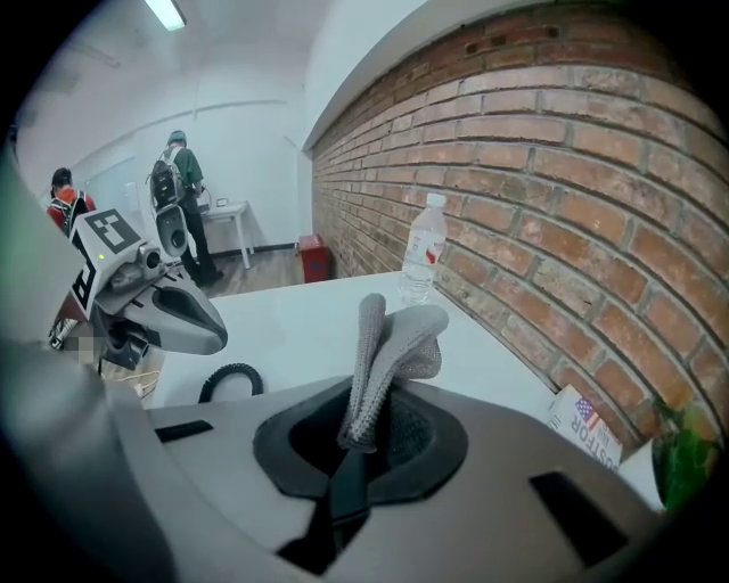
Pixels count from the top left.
The depth gap between point x=229, y=274 and the farther point x=247, y=220 is 0.9 feet.
Relative to the camera, point x=234, y=171 sits at a depth of 5.5 feet.
Of the two, point x=423, y=264 and point x=305, y=269, the farther is point x=305, y=269.
Checking point x=488, y=247 against point x=379, y=231, the farther from the camera turns out to be point x=379, y=231.
The distance separating point x=229, y=274 and point x=488, y=247 is roughly 8.2 feet.
